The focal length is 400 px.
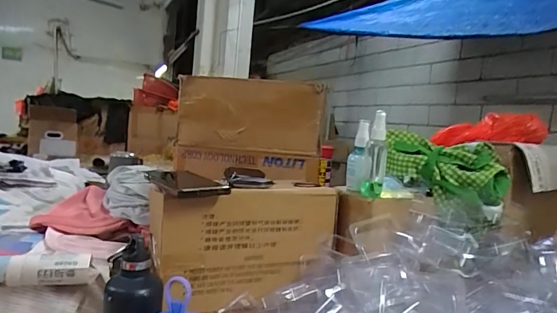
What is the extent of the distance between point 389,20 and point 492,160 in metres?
1.797

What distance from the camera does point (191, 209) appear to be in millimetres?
584

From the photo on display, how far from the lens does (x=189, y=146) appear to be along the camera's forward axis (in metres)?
0.921

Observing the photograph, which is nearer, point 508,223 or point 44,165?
point 508,223

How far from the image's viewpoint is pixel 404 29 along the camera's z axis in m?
2.296

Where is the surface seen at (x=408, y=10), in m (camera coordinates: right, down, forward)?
(0.721, -0.810, 2.231)

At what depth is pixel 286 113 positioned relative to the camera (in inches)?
36.25

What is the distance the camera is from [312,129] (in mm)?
905

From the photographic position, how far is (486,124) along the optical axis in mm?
794

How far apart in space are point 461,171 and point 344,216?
8.23 inches

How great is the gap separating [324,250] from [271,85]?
16.33 inches

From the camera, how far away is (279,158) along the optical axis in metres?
0.878

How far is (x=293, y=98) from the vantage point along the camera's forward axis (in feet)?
2.928

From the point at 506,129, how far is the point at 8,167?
5.041 feet

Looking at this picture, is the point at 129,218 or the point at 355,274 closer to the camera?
the point at 355,274

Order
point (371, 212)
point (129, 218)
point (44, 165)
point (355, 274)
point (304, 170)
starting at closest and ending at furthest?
point (355, 274) < point (371, 212) < point (129, 218) < point (304, 170) < point (44, 165)

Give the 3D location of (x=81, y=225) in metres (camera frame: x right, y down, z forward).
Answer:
(-0.345, 0.120, 0.705)

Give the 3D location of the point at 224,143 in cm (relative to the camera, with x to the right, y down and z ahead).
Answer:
(-12.0, -2.8, 89.9)

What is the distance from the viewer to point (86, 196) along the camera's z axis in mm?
775

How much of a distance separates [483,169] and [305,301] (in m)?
0.361

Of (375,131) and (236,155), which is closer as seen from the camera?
(375,131)

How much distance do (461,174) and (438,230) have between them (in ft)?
0.402

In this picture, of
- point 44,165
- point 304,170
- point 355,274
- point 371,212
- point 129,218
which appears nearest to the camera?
point 355,274
